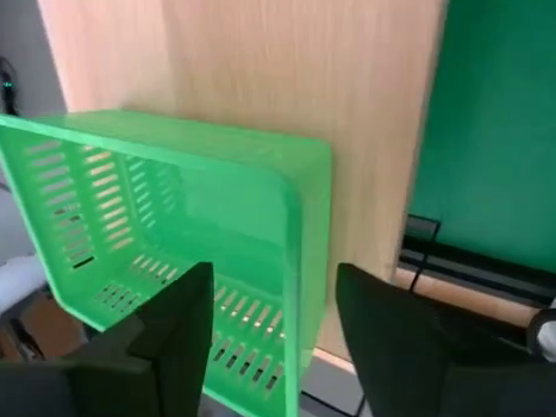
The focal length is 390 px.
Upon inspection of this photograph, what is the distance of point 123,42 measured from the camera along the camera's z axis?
18.9 centimetres

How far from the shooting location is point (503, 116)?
0.256 meters

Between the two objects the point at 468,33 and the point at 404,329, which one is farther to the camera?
the point at 468,33

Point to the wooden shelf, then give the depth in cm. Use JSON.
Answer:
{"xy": [339, 89], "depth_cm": 14.8}

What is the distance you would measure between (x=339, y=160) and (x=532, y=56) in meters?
0.158

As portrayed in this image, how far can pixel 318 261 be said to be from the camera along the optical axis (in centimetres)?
16.6

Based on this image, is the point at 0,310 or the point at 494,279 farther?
the point at 0,310

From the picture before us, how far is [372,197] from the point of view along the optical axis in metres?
0.162

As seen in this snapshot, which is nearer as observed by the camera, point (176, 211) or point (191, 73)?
point (191, 73)

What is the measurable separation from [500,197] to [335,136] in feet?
0.591

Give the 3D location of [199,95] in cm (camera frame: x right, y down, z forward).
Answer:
(-3.8, -5.4, 18.2)

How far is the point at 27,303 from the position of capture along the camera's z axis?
2929 millimetres

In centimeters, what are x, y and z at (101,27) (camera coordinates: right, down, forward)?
(-9.1, -9.3, 19.1)

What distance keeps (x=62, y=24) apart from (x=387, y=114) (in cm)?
18.1

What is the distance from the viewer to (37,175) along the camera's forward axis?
0.624ft

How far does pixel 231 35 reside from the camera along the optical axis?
0.159 metres

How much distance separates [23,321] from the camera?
292.2cm

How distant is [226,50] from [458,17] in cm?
16.1
